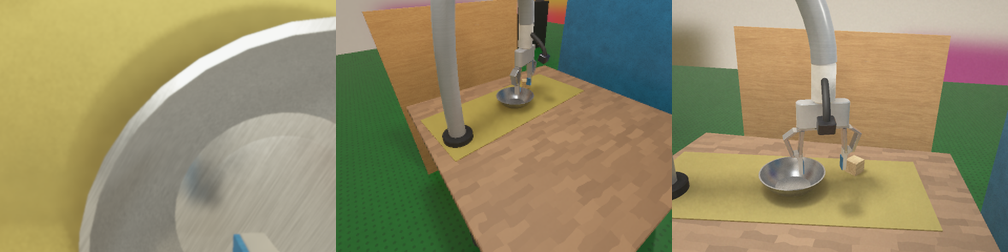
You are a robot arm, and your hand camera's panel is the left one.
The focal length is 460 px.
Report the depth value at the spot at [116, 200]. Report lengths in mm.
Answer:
~138 mm
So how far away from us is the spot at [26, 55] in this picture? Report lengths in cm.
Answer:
~15.2 cm
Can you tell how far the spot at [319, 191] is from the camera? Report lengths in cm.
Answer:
~16.9 cm
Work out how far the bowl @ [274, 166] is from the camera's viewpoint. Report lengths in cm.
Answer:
~16.5 cm
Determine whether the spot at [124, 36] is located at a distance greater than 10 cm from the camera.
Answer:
yes
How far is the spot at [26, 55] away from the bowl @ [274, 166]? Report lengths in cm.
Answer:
~9.4 cm
